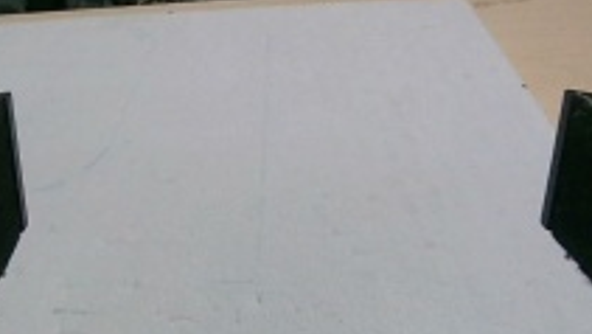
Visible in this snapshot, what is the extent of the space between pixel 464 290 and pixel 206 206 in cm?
9.7

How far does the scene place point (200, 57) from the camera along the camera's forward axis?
350 millimetres

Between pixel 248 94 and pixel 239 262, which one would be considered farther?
pixel 248 94

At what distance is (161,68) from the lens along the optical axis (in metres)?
0.341

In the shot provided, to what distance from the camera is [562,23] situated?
0.407 meters

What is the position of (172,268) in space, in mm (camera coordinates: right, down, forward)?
(-43, 35, 212)

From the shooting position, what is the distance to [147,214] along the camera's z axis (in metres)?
0.236

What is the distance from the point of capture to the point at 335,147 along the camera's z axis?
0.269m

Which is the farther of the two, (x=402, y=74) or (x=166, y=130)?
(x=402, y=74)

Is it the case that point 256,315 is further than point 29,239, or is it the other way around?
point 29,239

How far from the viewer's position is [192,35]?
376 mm

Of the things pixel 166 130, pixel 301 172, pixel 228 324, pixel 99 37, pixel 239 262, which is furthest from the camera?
pixel 99 37

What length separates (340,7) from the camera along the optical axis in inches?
15.90

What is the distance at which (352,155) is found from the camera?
264mm

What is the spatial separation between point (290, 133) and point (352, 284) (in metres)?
0.095

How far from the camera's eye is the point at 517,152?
26.1 cm

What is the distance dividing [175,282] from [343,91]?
14.3 cm

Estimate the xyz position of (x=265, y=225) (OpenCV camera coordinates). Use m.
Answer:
(-0.012, 0.021, 0.229)

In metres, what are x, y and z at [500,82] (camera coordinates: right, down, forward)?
(0.099, -0.042, 0.310)

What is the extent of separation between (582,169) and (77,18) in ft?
1.271

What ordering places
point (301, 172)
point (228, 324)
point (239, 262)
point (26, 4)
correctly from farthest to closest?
point (26, 4) > point (301, 172) > point (239, 262) > point (228, 324)

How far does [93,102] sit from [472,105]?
0.189 metres

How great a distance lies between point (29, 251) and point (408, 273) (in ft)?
0.442
